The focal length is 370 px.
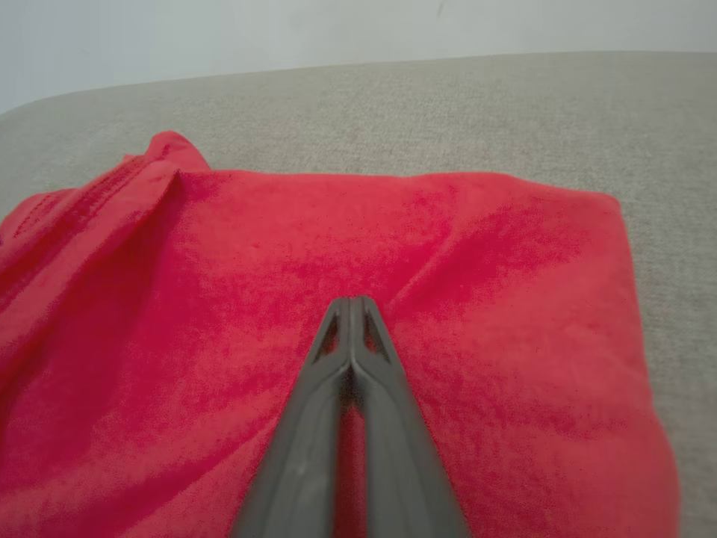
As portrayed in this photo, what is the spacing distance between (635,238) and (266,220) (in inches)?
5.15

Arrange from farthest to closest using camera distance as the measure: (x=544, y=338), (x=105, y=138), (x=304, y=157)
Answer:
(x=105, y=138) → (x=304, y=157) → (x=544, y=338)

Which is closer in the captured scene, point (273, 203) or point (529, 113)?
point (273, 203)

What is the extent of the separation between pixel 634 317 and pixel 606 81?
6.18 inches

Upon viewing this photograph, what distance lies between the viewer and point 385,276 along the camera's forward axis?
114 millimetres

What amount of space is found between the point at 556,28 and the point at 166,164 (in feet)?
1.428

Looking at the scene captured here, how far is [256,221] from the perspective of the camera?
0.143m

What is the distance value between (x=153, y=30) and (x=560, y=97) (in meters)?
0.581

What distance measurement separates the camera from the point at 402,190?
0.459ft

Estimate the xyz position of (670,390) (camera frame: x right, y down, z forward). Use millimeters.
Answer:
(80, 31, 88)

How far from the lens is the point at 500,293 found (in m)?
0.107

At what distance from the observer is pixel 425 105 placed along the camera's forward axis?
0.215m

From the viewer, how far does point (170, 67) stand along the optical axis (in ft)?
1.856

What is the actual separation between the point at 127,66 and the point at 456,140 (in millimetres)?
630

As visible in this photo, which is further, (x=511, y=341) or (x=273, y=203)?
(x=273, y=203)

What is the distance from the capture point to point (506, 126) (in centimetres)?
17.9

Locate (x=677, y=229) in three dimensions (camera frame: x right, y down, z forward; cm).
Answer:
(10.7, -1.3, 11.9)

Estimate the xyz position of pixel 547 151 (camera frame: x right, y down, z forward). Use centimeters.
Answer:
(8.1, -5.0, 15.8)

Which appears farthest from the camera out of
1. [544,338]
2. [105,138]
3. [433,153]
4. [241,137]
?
[105,138]

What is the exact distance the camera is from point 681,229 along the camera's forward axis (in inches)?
4.70

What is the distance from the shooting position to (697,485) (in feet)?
0.242

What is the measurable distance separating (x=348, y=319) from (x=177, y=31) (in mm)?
603

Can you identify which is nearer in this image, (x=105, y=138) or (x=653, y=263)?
(x=653, y=263)
